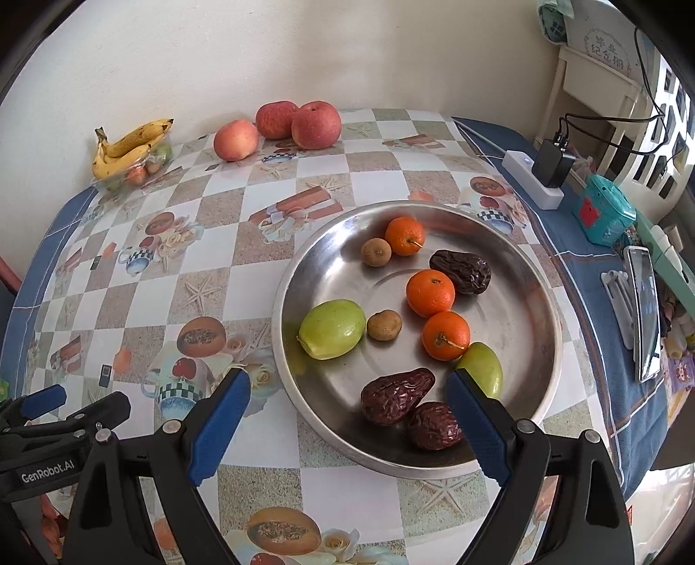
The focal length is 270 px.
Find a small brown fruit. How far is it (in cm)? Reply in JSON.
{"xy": [375, 250], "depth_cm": 22.4}
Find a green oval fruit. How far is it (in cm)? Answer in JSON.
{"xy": [331, 328], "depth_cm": 17.8}
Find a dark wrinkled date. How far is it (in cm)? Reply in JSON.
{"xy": [389, 397], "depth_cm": 15.7}
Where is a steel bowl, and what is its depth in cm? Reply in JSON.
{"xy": [515, 316], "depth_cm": 20.5}
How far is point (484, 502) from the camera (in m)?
0.13
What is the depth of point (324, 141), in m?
0.33
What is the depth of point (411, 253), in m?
0.23
